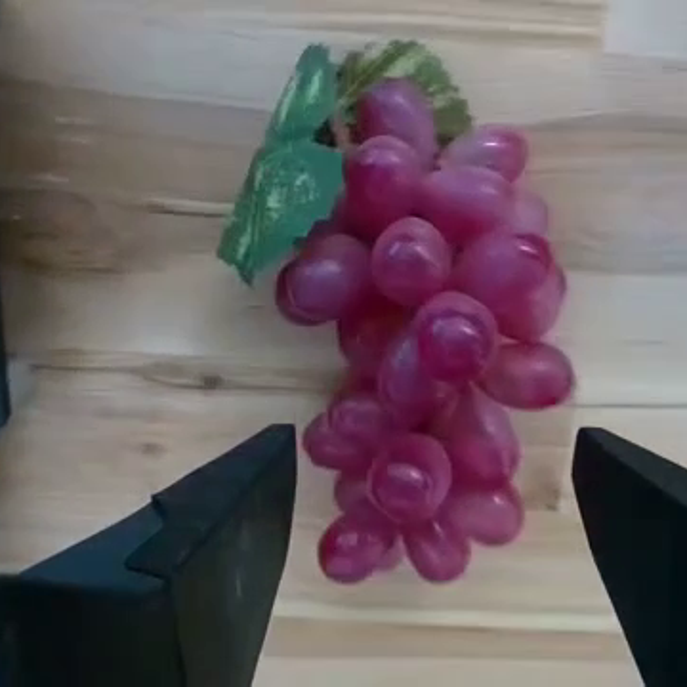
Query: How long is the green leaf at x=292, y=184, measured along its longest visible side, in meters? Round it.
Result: Somewhere around 0.03 meters.
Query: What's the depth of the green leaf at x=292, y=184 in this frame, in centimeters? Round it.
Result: Around 13 centimeters.
